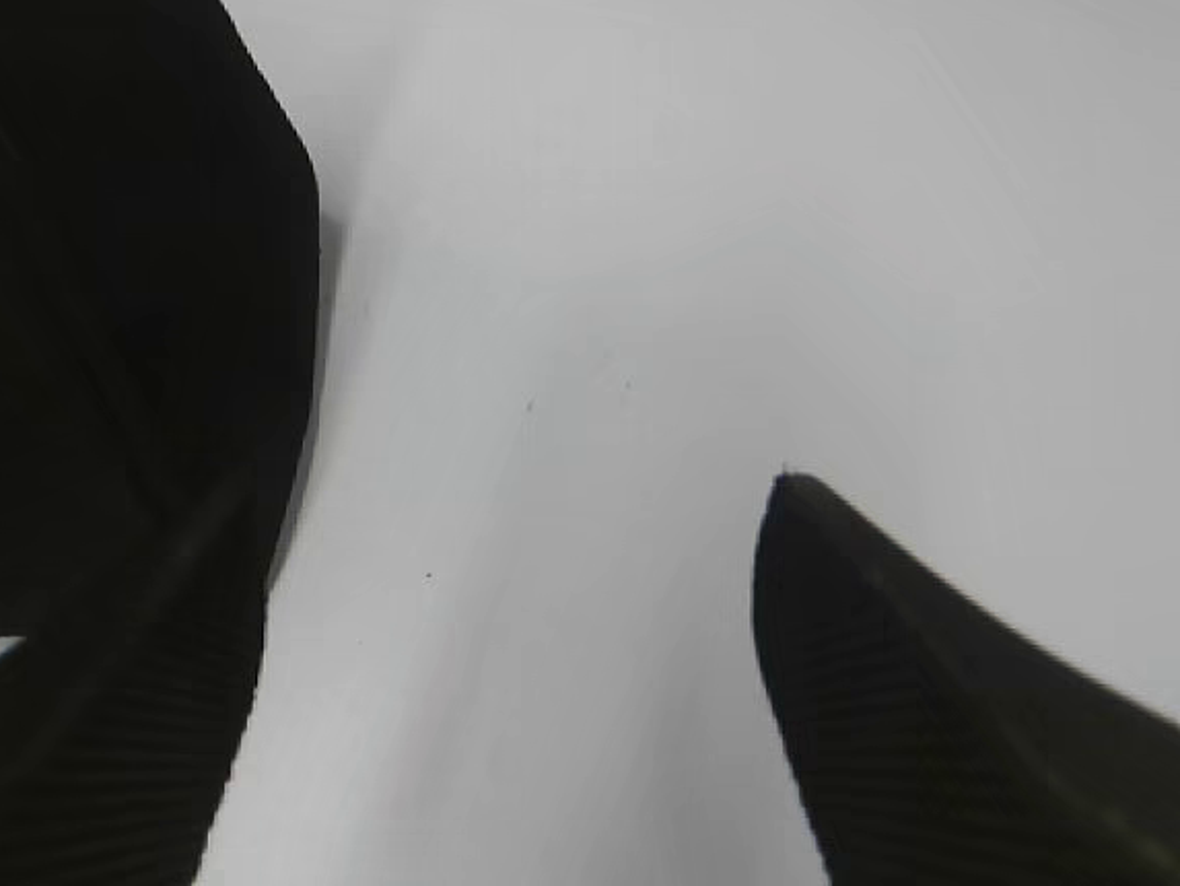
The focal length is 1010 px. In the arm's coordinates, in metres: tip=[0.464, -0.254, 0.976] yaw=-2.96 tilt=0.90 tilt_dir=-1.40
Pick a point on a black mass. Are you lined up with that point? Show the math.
Black mass: pixel (68, 205)
Going straight down, the gripper lands at: (494, 750)
Offset right in the image ≈ -0.080 m
Offset up in the image ≈ 0.078 m
Image right, in the arm's axes = (cos(yaw), sin(yaw)) = (cos(-2.96), sin(-2.96)) = (-0.984, -0.181)
Image up, in the arm's axes = (-sin(yaw), cos(yaw)) = (0.181, -0.984)
Move = offset right × image right + offset up × image up = -0.080 × (-0.984, -0.181) + 0.078 × (0.181, -0.984) = (0.093, -0.062) m
Target = tip + move = (0.464, -0.254) + (0.093, -0.062) = (0.557, -0.316) m
Distance to move = √(0.093² + (-0.062)²) = 0.112 m
Lined up (within 0.02 m)? 0.112 ≥ 0.02, so no
